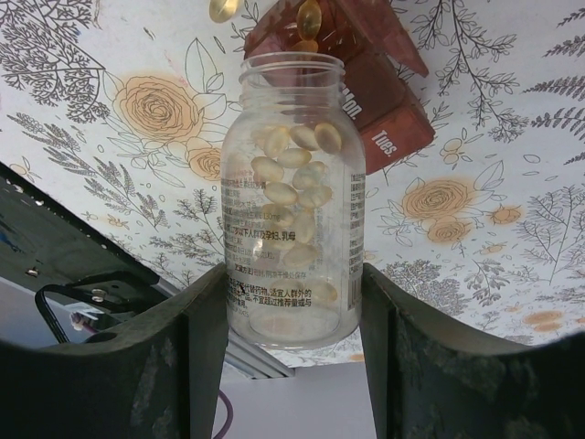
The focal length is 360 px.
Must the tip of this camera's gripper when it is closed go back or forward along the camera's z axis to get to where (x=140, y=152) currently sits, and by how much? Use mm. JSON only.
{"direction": "forward", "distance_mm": 49}

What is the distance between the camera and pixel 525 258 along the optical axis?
0.294 metres

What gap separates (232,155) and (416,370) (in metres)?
0.078

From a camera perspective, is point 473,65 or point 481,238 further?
point 481,238

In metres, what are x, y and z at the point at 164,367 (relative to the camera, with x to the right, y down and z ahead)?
(-0.027, 0.029, 0.072)

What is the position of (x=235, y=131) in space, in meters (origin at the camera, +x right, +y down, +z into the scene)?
(-0.019, -0.029, 0.113)

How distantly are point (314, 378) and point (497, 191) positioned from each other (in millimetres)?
491

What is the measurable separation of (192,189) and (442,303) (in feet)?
0.915

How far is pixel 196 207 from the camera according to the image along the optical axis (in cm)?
23.7

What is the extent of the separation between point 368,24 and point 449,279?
0.261 metres

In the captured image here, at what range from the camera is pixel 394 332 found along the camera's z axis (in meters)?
0.087

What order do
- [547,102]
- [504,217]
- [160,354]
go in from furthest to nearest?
[504,217]
[547,102]
[160,354]

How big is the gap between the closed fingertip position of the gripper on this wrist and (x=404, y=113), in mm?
80

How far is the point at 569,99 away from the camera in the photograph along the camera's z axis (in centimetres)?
16.9

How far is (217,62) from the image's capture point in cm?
15.5

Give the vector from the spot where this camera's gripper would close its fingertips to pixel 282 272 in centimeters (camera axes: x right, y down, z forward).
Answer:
(-0.2, -0.4, -3.9)

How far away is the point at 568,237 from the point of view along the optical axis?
0.878 ft

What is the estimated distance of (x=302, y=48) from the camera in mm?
122

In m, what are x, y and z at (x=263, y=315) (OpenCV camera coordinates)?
(-0.010, 0.029, 0.114)

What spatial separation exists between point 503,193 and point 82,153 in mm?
253

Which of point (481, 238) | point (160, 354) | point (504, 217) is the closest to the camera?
point (160, 354)

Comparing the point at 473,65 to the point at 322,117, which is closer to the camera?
the point at 322,117

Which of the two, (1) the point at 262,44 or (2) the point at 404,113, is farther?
(2) the point at 404,113

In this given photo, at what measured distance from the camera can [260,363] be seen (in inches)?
22.03

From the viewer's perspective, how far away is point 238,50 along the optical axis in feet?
0.493

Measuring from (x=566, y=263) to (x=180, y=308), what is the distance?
33.3cm

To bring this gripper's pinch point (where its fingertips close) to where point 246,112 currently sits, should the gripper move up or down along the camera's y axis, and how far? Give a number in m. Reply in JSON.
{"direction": "up", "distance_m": 0.055}
